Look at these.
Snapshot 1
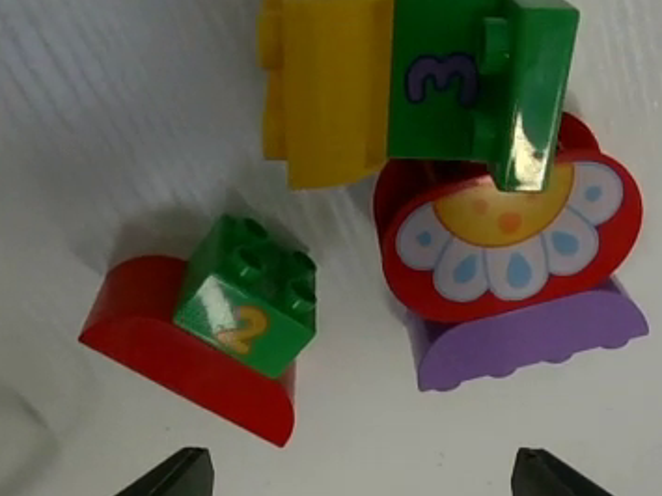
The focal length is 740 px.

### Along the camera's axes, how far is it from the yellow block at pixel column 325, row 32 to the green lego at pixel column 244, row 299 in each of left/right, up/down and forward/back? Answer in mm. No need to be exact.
left 24 mm / down 38 mm / forward 62 mm

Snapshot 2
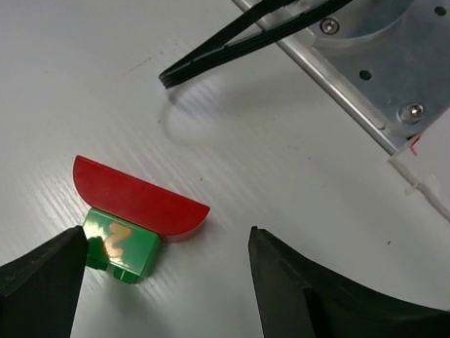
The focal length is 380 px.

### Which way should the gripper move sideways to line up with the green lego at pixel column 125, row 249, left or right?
left

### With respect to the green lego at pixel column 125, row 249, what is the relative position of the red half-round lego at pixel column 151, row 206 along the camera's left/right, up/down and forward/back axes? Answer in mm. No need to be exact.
right 11 mm / up 18 mm / forward 4 mm

